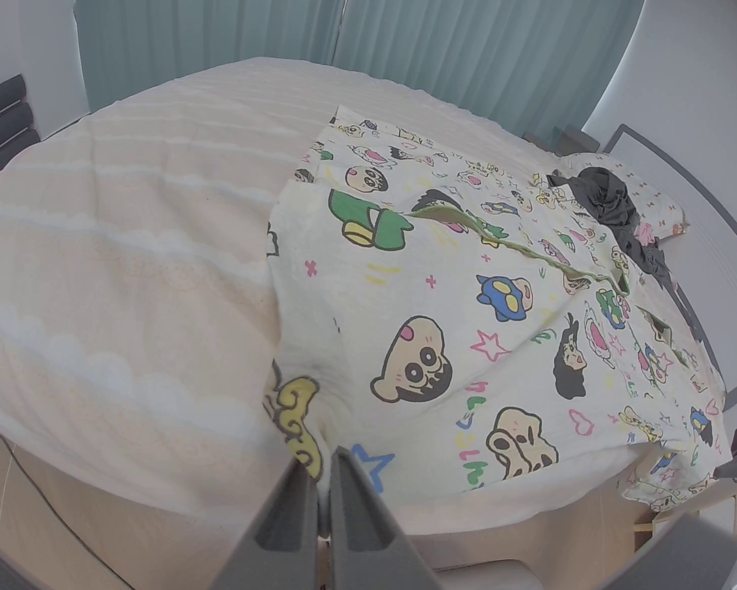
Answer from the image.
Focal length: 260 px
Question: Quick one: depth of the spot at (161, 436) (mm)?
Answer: 68 mm.

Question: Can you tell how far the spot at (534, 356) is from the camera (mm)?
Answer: 143 mm.

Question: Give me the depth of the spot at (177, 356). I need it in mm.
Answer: 85 mm.

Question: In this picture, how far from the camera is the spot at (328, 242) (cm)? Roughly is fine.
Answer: 13 cm.

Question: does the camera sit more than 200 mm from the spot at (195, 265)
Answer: No.

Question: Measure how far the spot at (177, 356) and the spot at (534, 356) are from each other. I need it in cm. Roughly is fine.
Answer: 19 cm.

